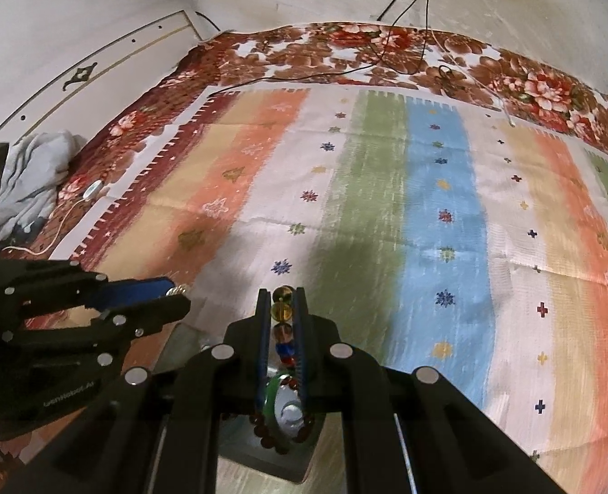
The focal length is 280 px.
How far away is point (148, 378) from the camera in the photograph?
0.192 feet

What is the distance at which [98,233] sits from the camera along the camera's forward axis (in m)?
0.379

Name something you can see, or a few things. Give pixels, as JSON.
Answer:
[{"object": "green bangle", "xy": [270, 392]}, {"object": "multicolored bead bracelet", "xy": [283, 328]}]

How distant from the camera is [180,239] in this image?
35.7 cm

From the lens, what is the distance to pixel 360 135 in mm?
458

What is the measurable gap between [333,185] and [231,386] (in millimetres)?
355

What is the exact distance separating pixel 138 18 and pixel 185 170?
0.841m

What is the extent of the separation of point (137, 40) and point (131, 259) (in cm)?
90.9

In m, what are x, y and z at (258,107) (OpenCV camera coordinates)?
(-0.097, -0.307, 0.556)

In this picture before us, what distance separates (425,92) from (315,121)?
11.67 inches

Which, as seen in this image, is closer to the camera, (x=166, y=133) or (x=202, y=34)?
(x=166, y=133)

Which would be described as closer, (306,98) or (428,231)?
(428,231)

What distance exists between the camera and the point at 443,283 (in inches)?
11.25

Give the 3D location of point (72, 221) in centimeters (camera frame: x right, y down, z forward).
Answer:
(-43.5, -4.2, 39.2)

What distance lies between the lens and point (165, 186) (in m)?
0.436

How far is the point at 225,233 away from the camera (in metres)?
0.359

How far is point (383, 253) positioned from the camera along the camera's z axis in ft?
1.046

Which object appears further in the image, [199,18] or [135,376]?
[199,18]
